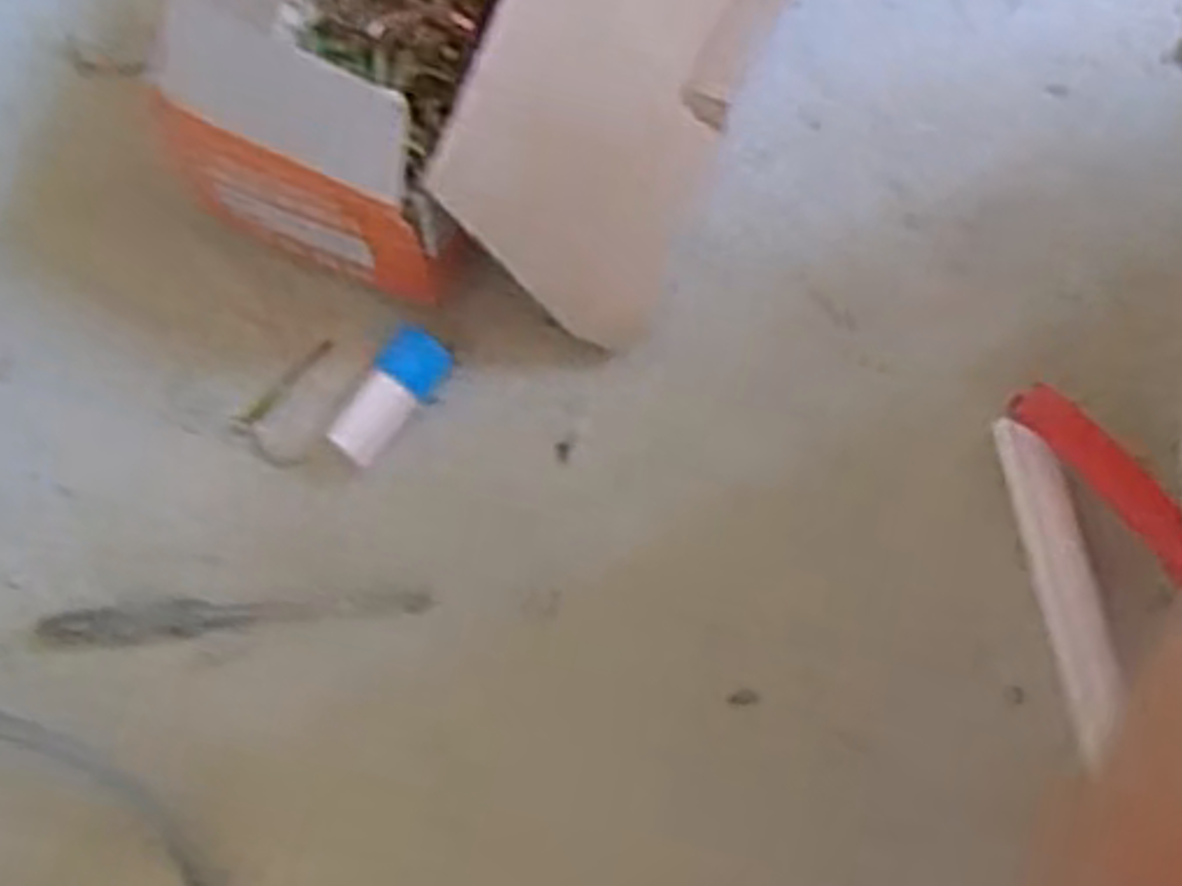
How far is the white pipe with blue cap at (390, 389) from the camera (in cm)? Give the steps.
Opposite edges: (436, 336), (345, 461)
Physical span ≈ 5.5 cm
Span in pixels = √((436 - 345)² + (461 - 336)²) = 155 px
Focal length ≈ 1440 px
Depth = focal length · physical span / span in pixels = 1440 · 5.5 / 155 = 51.1 cm
